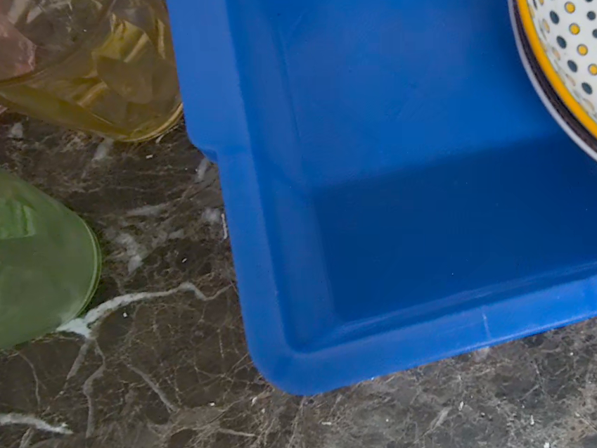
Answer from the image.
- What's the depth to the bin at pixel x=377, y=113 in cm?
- 25.1 cm.
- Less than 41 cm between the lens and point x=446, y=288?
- Yes.
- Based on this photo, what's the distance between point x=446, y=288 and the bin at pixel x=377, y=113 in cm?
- 9.4 cm.
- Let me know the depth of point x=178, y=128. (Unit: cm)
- 27.7 cm.
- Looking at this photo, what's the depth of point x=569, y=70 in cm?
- 19.8 cm.
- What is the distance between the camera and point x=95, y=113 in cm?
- 22.5 cm.
